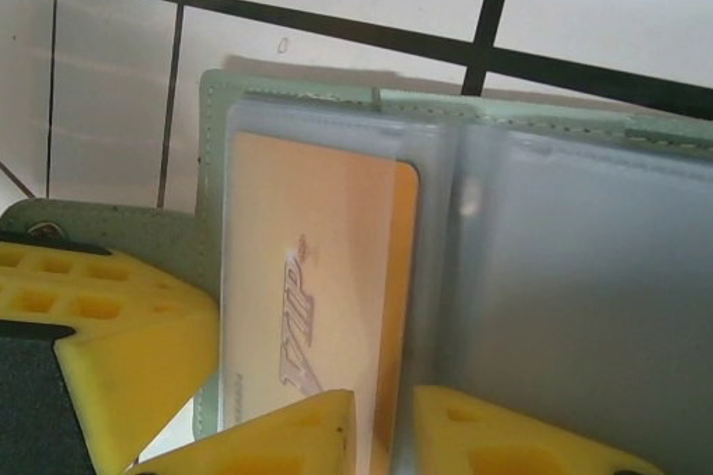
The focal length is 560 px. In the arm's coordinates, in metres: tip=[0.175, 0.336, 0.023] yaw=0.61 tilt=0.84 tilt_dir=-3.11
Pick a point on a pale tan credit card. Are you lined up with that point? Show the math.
Pale tan credit card: pixel (320, 219)
Going straight down, the gripper lands at: (395, 412)
Offset right in the picture ≈ -0.017 m
Offset up in the picture ≈ 0.033 m
Picture right, in the arm's axes = (cos(yaw), sin(yaw)) = (cos(0.61), sin(0.61)) = (0.820, 0.573)
Picture up, in the arm's axes = (-sin(yaw), cos(yaw)) = (-0.573, 0.820)
Move = offset right · picture right + offset up · picture up = -0.017 · (0.820, 0.573) + 0.033 · (-0.573, 0.820) = (-0.033, 0.017) m
Target = tip + move = (0.175, 0.336) + (-0.033, 0.017) = (0.142, 0.353) m
Length of the move = √((-0.033)² + 0.017²) = 0.037 m
Lined up (within 0.02 m)? 0.037 ≥ 0.02, so no
